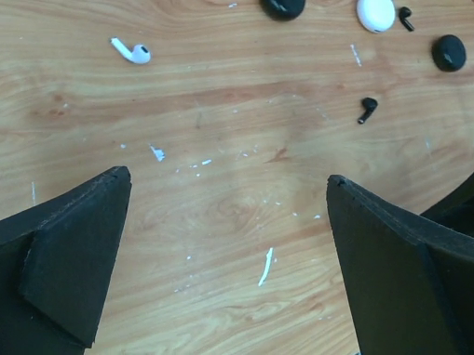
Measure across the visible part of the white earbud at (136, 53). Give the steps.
True size ≈ 2.9 cm
Endpoints: (115, 47), (151, 57)
Size in pixels = sqrt((151 - 115)^2 + (57 - 47)^2) = 37 px
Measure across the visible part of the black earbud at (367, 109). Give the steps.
True size ≈ 2.5 cm
Endpoints: (366, 120), (369, 98)
Size in pixels = sqrt((369 - 366)^2 + (120 - 98)^2) = 22 px
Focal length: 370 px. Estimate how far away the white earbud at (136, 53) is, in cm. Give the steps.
Distance from the camera = focal length * true size / size in pixels = 370 * 2.9 / 37 = 29.0 cm
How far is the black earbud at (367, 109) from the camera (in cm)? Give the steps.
Distance from the camera = focal length * true size / size in pixels = 370 * 2.5 / 22 = 42.0 cm
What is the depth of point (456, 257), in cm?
6.6
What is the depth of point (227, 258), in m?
0.30
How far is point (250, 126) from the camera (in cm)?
33.3
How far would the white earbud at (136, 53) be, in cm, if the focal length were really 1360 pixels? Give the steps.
Distance from the camera = focal length * true size / size in pixels = 1360 * 2.9 / 37 = 106.6 cm
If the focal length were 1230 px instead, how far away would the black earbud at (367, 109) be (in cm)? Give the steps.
Distance from the camera = focal length * true size / size in pixels = 1230 * 2.5 / 22 = 139.8 cm
